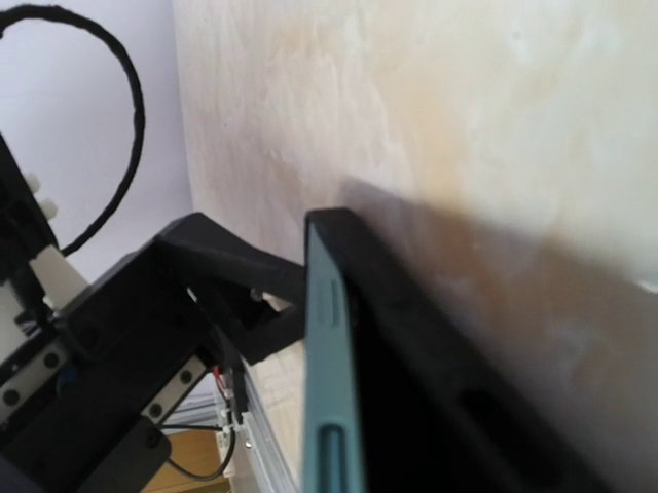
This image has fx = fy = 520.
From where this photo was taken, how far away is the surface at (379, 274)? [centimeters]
10.2 centimeters
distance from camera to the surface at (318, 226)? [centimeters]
12.9 centimeters
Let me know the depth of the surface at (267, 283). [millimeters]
173 millimeters
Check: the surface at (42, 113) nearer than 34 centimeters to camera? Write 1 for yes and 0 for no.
0
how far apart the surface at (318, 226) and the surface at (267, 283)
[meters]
0.050 meters
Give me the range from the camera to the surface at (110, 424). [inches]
7.2 inches
